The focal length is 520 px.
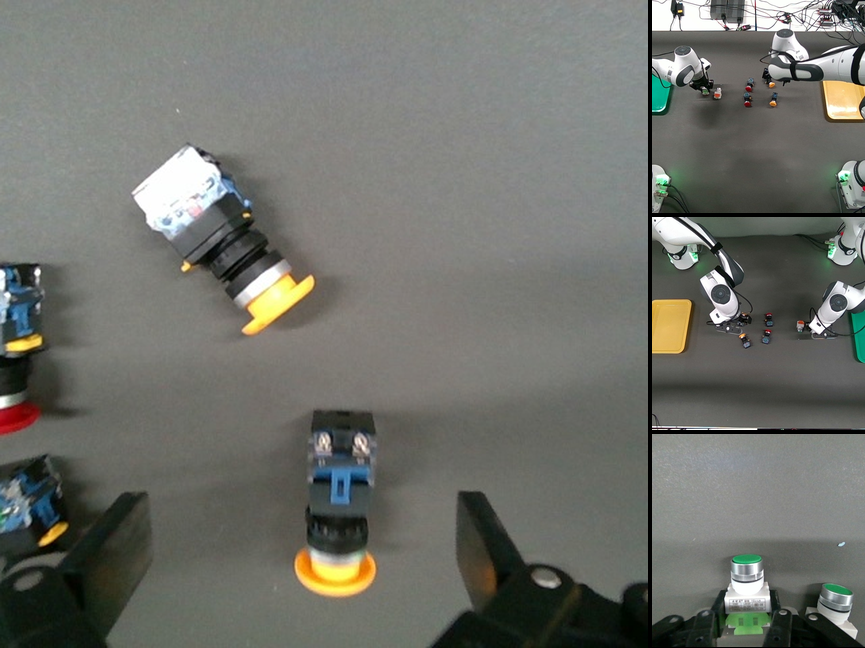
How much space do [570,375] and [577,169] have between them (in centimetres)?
9.8

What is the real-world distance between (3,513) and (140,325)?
11.0cm

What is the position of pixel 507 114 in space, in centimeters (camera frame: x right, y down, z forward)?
(8.1, -9.3, 22.9)

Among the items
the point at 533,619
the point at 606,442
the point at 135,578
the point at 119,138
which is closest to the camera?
the point at 533,619

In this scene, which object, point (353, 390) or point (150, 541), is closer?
point (150, 541)

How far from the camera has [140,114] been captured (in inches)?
9.13

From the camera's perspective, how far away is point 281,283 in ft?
0.725

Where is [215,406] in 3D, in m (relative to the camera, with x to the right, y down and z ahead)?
(-0.054, 0.041, 0.262)

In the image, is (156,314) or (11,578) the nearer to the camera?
(11,578)

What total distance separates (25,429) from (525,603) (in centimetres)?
25.7

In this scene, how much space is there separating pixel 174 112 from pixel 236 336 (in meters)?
0.105

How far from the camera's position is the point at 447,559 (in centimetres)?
28.0

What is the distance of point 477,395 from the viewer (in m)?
0.259

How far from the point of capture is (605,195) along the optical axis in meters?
0.236

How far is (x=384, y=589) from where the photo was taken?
0.285 metres

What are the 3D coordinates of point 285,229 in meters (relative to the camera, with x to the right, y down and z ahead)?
(-0.018, -0.044, 0.242)

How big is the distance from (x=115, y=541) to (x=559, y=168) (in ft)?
0.744

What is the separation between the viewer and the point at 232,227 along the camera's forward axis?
215 mm

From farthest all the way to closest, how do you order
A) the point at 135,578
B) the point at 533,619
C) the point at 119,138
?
the point at 119,138, the point at 135,578, the point at 533,619

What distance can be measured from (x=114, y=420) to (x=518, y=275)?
0.211m

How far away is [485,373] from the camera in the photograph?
25.6 centimetres

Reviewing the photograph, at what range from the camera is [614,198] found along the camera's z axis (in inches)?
9.29
